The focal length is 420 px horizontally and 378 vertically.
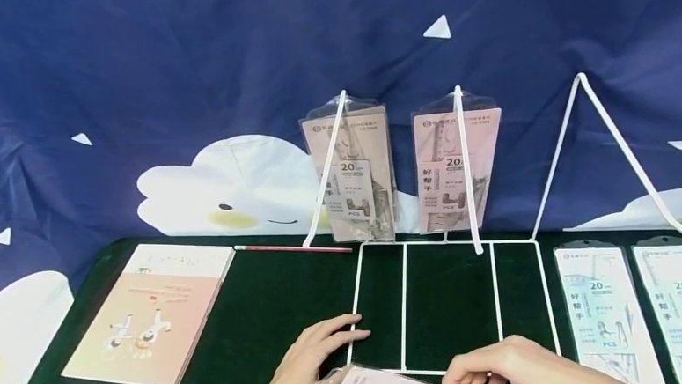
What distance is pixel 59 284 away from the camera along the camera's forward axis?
2.193 ft

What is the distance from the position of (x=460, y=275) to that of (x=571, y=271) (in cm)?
15.0

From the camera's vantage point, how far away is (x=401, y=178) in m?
0.527

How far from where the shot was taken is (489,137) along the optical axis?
427 mm

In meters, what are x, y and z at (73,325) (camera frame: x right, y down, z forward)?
(-0.401, 0.226, 0.650)

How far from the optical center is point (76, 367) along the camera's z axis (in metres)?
0.584

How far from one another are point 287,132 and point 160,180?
20.8 centimetres

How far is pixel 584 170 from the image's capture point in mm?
467

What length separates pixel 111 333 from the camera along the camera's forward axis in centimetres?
61.5

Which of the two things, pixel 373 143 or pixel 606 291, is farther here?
pixel 606 291

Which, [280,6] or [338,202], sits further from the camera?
[338,202]

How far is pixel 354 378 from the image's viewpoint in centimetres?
33.7

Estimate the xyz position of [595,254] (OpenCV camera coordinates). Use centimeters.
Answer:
(35.4, 9.5, 55.0)

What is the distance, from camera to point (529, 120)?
0.449 m

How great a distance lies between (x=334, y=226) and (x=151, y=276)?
0.324 m

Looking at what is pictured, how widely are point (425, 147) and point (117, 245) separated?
1.965 feet

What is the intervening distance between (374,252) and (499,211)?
19.4cm

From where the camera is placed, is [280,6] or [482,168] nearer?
[280,6]

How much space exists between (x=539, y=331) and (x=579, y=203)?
0.187 metres

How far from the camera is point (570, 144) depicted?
446 mm

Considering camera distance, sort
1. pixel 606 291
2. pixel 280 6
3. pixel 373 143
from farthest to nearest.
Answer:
1. pixel 606 291
2. pixel 373 143
3. pixel 280 6

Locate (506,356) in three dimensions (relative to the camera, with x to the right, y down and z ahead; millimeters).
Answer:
(138, 151, 326)

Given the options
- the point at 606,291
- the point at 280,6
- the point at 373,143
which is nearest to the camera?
the point at 280,6
